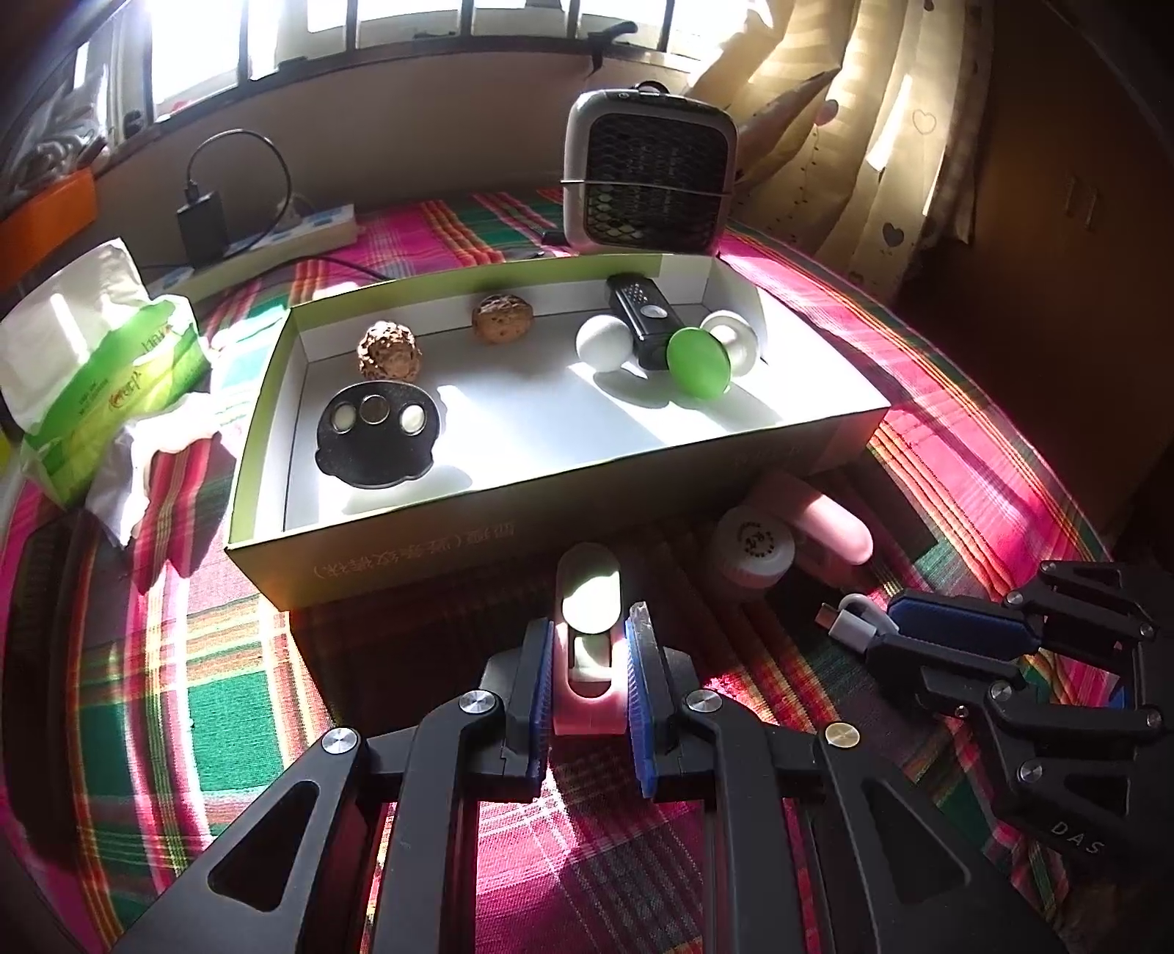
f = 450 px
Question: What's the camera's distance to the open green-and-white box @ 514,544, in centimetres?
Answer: 12.9 centimetres.

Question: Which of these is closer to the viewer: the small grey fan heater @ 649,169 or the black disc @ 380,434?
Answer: The black disc is nearer.

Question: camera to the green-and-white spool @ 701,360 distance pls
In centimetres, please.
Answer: Approximately 18.0 centimetres.

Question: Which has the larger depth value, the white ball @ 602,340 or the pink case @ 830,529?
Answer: The white ball, by depth.

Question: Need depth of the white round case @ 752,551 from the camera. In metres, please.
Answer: Around 0.128 metres.

